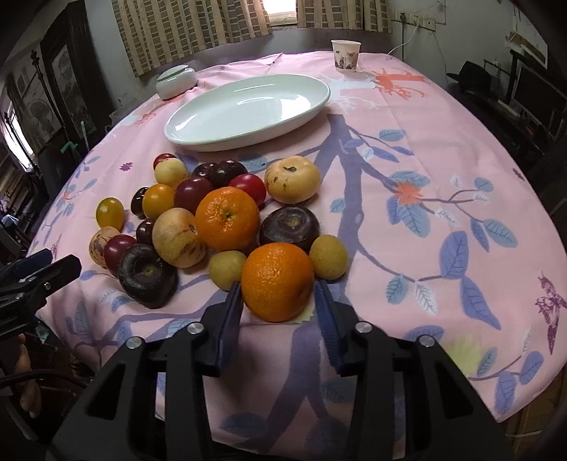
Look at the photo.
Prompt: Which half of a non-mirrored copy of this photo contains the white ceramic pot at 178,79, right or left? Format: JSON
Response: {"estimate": "left"}

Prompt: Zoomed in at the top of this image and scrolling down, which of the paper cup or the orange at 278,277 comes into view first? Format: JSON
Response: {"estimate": "the paper cup"}

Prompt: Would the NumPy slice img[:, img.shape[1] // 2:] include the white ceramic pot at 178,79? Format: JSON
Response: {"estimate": "no"}

